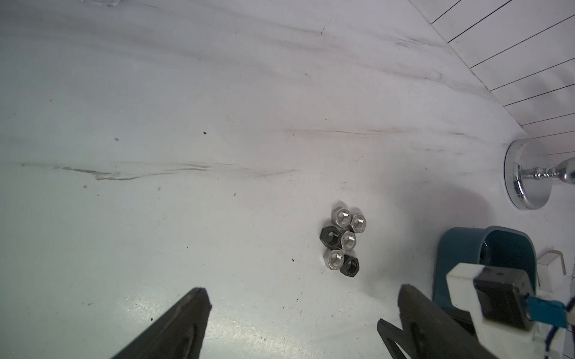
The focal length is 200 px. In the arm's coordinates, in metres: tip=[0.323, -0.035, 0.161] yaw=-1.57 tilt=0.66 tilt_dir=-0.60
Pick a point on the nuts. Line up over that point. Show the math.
Nuts: at (341, 240)
Spot straight below the gripper: (244, 235)
Error right in the picture ~ 0.121 m
Error up in the picture ~ -0.013 m
Picture right, in the arm's axes = (cos(yaw), sin(yaw)) = (cos(-1.57), sin(-1.57)) = (0.001, -1.000)
Picture up, in the arm's axes = (-sin(yaw), cos(yaw)) = (1.000, 0.001)
Move = error right * picture right + error up * picture up = 0.121 * (0.001, -1.000) + (-0.013) * (1.000, 0.001) = (-0.013, -0.121) m
Goal = tip + move = (0.323, -0.035) + (-0.013, -0.121) = (0.310, -0.156) m
Length of the move = sqrt((-0.013)**2 + (-0.121)**2) = 0.122 m
Lined up to begin with (within 0.02 m)? 0.122 >= 0.02, so no
